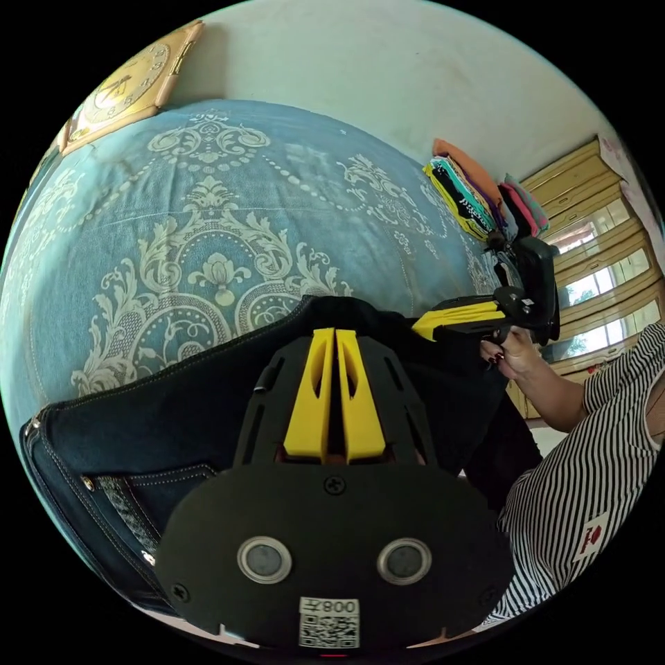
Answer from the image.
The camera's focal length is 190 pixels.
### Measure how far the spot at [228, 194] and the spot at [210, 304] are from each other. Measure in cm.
It comes to 22.0 cm.

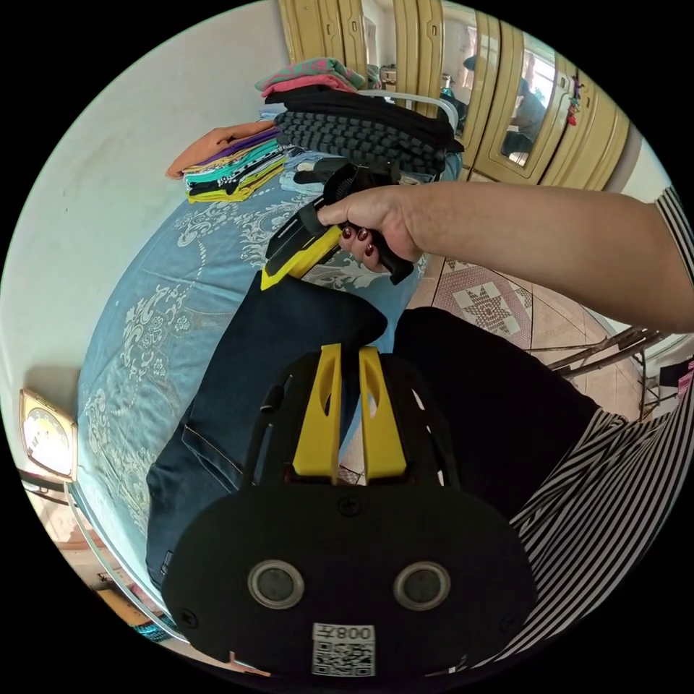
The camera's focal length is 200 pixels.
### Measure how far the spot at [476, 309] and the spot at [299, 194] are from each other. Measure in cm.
It comes to 114.7 cm.

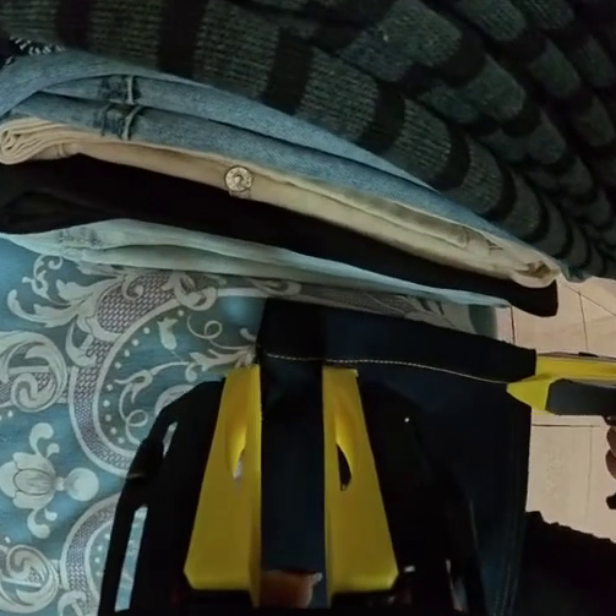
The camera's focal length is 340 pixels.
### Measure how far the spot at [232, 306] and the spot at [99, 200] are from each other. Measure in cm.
It comes to 12.2 cm.

